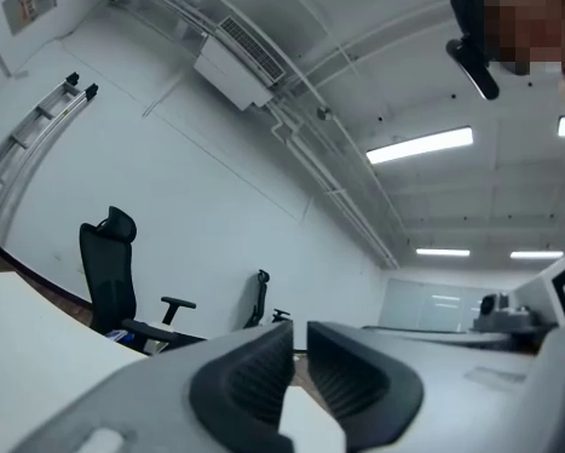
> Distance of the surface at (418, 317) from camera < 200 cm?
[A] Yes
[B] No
B
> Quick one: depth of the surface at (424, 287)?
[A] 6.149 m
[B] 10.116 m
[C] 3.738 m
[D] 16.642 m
C
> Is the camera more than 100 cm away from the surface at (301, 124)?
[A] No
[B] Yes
B
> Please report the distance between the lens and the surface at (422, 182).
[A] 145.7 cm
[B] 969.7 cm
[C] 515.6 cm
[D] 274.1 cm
D
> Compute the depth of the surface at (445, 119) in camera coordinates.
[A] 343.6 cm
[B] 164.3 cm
B
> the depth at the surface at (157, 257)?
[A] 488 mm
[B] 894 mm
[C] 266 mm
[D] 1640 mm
D
